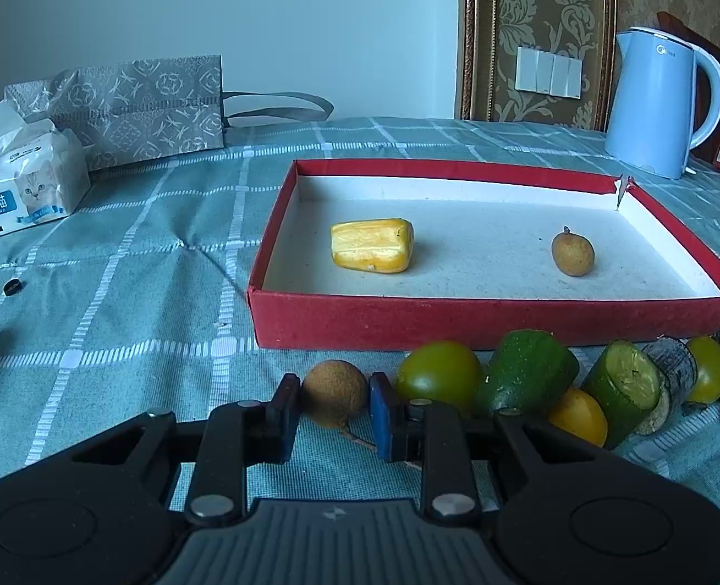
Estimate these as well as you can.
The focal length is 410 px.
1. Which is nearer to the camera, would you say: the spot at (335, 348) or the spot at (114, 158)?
From the camera's viewpoint, the closer of the spot at (335, 348) and the spot at (114, 158) is the spot at (335, 348).
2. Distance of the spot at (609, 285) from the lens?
From the lens, the spot at (609, 285) is about 244 mm away.
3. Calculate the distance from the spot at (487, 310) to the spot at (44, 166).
The distance of the spot at (487, 310) from the spot at (44, 166) is about 375 mm.
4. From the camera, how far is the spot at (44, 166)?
The spot at (44, 166) lies at roughly 279 mm from the camera.
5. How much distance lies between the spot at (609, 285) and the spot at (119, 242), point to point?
As the crow flies, the spot at (609, 285) to the spot at (119, 242) is 356 mm.
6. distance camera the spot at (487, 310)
Relative to the camera, the spot at (487, 310) sits at a depth of 173 mm.
